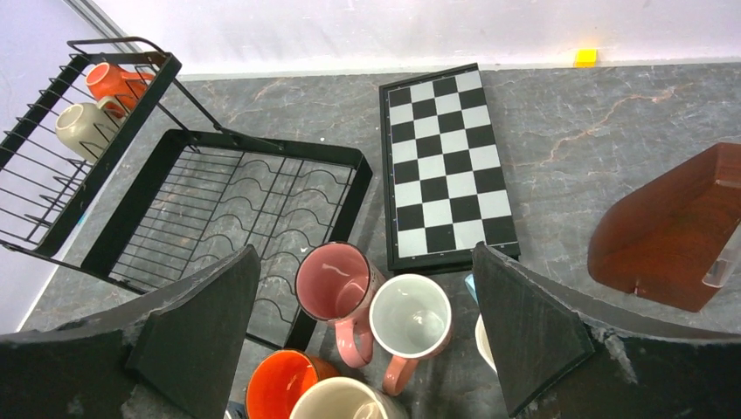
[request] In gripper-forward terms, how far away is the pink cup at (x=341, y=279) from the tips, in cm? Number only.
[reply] 14.3
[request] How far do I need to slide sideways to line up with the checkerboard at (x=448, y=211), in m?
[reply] right 0.104
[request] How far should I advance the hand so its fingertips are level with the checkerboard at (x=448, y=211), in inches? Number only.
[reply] 8.8
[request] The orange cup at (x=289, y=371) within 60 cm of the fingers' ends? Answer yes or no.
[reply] Yes.
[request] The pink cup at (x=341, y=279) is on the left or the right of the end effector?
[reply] left
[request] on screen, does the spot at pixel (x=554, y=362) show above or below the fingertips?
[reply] Below.
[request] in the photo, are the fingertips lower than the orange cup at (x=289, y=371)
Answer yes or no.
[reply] No.
